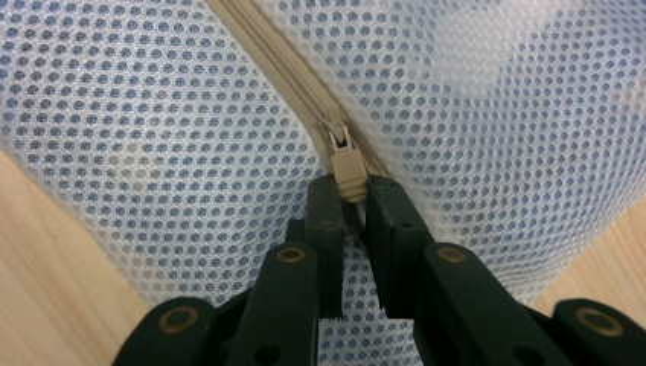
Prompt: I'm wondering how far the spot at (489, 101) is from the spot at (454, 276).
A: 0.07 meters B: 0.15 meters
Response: A: 0.07 meters

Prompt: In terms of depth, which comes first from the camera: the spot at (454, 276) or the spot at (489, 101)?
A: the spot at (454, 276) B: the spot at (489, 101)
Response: A: the spot at (454, 276)

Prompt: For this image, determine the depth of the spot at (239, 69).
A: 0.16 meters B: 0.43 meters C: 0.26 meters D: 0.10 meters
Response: D: 0.10 meters

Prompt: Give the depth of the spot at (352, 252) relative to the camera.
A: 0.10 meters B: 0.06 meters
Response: A: 0.10 meters

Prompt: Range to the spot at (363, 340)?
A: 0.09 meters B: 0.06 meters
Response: A: 0.09 meters

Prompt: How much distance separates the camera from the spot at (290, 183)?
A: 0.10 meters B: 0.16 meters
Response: A: 0.10 meters

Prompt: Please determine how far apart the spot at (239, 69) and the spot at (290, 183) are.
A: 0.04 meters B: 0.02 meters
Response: A: 0.04 meters

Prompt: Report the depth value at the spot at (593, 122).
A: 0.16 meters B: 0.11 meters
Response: B: 0.11 meters

